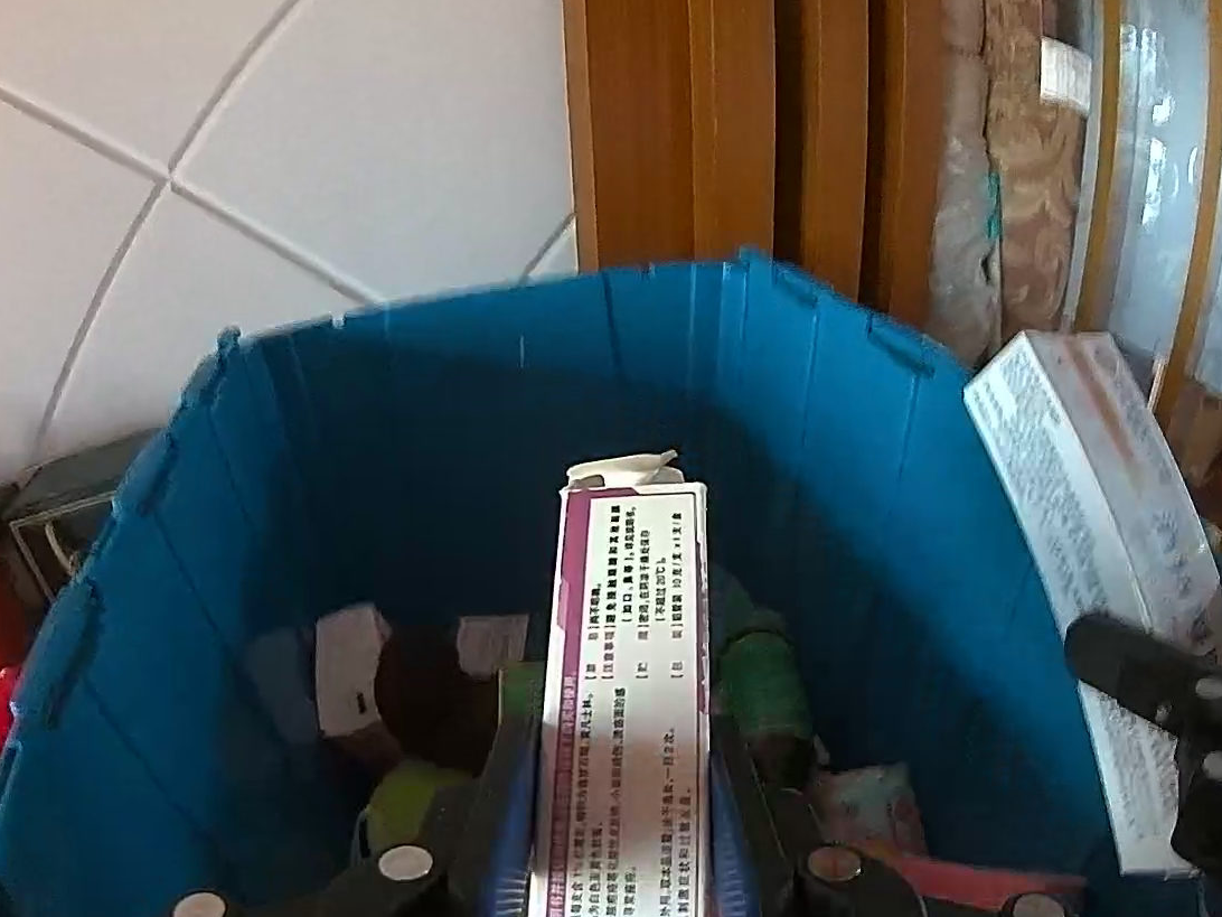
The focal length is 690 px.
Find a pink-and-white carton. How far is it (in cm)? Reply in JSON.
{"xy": [618, 875], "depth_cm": 9.6}
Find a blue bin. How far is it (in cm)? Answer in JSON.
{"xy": [388, 455], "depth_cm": 50.1}
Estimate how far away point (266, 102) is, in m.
0.525
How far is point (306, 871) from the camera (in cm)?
28.7
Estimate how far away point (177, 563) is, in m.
0.256
